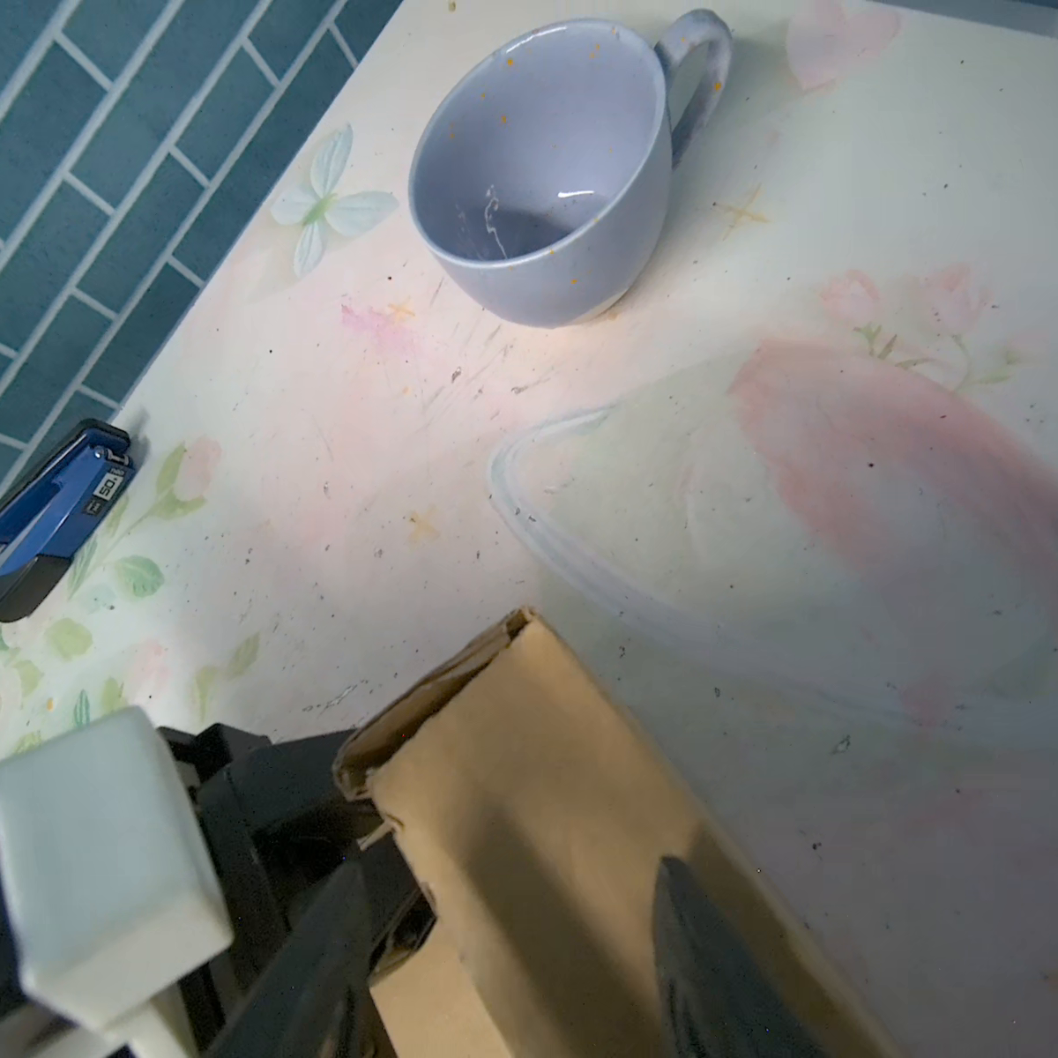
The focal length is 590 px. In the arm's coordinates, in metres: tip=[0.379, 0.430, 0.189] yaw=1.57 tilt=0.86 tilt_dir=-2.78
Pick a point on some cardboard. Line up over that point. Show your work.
Cardboard: at (523, 787)
Spot straight below the gripper: (514, 879)
Gap right in the image ≈ 0.002 m
Gap up in the image ≈ 0.014 m
Image right, in the arm's axes = (cos(yaw), sin(yaw)) = (cos(1.57), sin(1.57)) = (0.001, 1.000)
Image up, in the arm's axes = (-sin(yaw), cos(yaw)) = (-1.000, 0.001)
Move = gap right × image right + gap up × image up = 0.002 × (0.001, 1.000) + 0.014 × (-1.000, 0.001) = (-0.014, 0.002) m
Goal = tip + move = (0.379, 0.430) + (-0.014, 0.002) = (0.365, 0.432) m
Length of the move = √((-0.014)² + 0.002²) = 0.014 m
Lined up to begin with (within 0.02 m)? 0.014 < 0.02, so yes
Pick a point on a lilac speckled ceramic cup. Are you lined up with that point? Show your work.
Lilac speckled ceramic cup: at (552, 145)
Spot straight below the gripper: (514, 879)
Gap right in the image ≈ -0.018 m (measured in the arm's xy plane; from this camera angle, the point appears right of the landing spot)
Gap up in the image ≈ 0.285 m
Image right, in the arm's axes = (cos(yaw), sin(yaw)) = (cos(1.57), sin(1.57)) = (0.001, 1.000)
Image up, in the arm's axes = (-sin(yaw), cos(yaw)) = (-1.000, 0.001)
Move = gap right × image right + gap up × image up = -0.018 × (0.001, 1.000) + 0.285 × (-1.000, 0.001) = (-0.285, -0.018) m
Goal = tip + move = (0.379, 0.430) + (-0.285, -0.018) = (0.094, 0.412) m
Length of the move = √((-0.285)² + (-0.018)²) = 0.286 m
Lined up (within 0.02 m)? 0.286 ≥ 0.02, so no
